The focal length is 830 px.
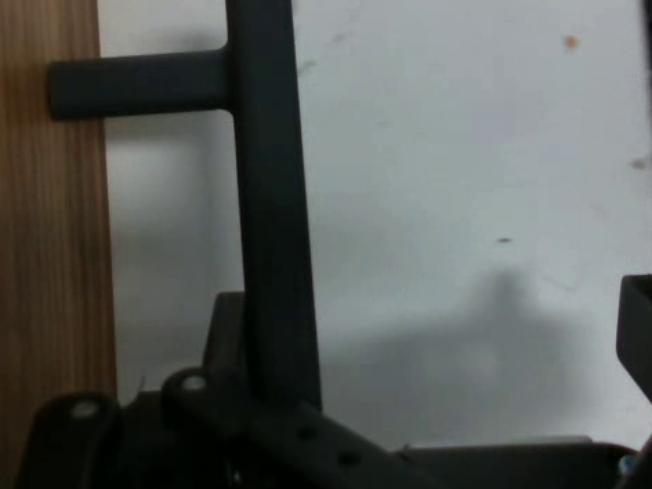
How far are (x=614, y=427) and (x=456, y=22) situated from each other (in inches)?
4.81

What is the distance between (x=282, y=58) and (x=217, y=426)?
8.5cm

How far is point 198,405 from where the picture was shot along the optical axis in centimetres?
12.7

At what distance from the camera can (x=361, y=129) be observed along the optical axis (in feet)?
0.796

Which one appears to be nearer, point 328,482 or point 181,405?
point 328,482

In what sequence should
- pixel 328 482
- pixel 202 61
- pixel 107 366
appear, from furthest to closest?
pixel 107 366 > pixel 202 61 > pixel 328 482

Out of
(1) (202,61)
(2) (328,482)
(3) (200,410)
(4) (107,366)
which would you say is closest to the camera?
(2) (328,482)

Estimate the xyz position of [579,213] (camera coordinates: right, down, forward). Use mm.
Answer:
(72, -9, 240)

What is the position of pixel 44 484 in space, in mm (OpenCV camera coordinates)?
(-36, 31, 109)

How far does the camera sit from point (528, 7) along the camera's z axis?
24.5 centimetres

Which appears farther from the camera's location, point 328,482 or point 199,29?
point 199,29

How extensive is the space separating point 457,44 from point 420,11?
0.015 meters

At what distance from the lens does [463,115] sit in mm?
243

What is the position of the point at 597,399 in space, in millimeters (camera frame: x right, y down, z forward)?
(75, 43, 237)

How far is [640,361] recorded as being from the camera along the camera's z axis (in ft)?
0.586

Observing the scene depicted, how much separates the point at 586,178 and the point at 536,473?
0.144 metres

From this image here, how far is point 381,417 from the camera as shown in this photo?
0.237 m

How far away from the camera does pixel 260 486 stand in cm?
11.5

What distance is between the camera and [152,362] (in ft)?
0.781

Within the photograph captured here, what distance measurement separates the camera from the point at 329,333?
0.239 metres

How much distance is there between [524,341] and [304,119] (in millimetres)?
89

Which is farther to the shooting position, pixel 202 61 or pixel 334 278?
pixel 334 278
